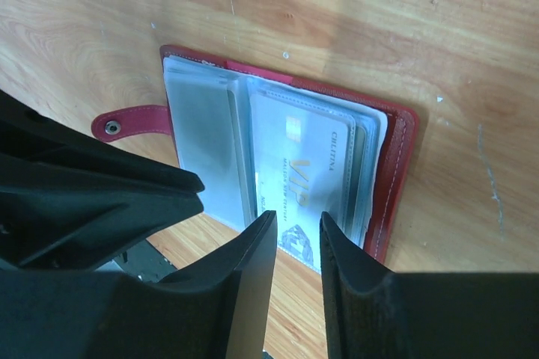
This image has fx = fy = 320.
State whether the card holder at pixel (142, 119) appears left or right of the gripper.
It's left for the card holder at pixel (142, 119).
How deep is the thin credit card at pixel (301, 138) relative to the fingertips, in the gripper's pointing direction? A rough figure will do.
That'd be 0.02 m.
Compute the depth of the card holder at pixel (142, 119) in camera coordinates. A rough figure will do.
That's 0.22 m.
Follow the gripper's pointing line: does it get within 0.04 m of the thin credit card at pixel (301, 138)? (Y/N)
Y.
